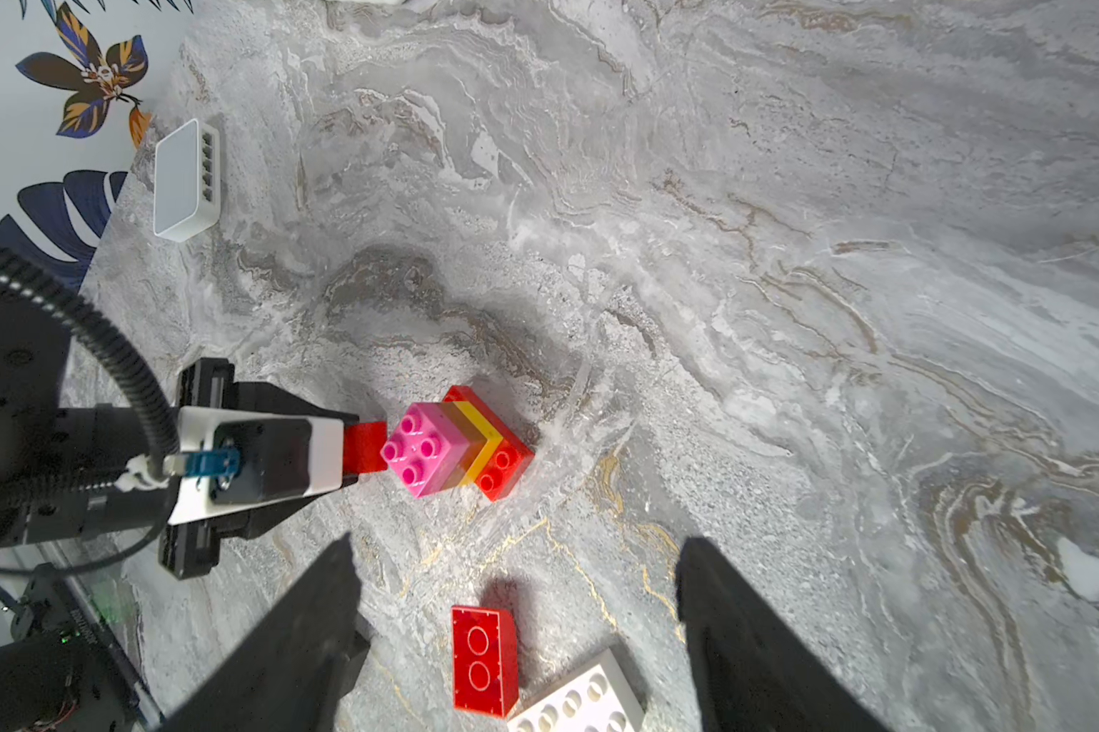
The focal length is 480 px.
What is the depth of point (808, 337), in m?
0.247
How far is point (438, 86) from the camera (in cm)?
38.1
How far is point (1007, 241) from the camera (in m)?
0.222
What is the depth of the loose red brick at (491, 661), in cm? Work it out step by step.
Physical size ≈ 3.7 cm
Edges: (453, 663), (517, 661)
Size in the image = √((517 - 453)² + (663 - 661)²) = 64 px
Depth = focal length · physical size / size in the image = 480 · 3.7 / 64 = 27.8 cm
